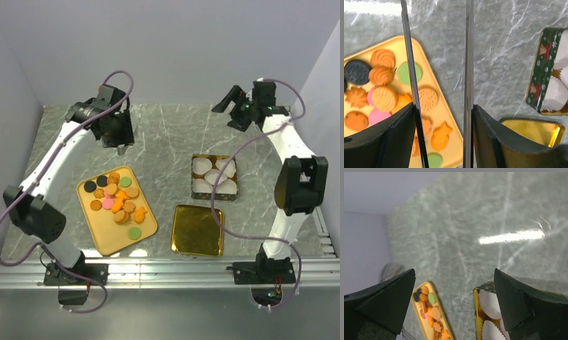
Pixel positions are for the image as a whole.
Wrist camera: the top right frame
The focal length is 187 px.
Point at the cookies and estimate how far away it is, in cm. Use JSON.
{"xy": [383, 99], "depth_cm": 32.5}
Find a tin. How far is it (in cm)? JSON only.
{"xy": [540, 79], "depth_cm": 36.7}
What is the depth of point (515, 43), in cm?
36.7
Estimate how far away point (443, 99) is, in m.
0.363
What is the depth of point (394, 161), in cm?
9.3
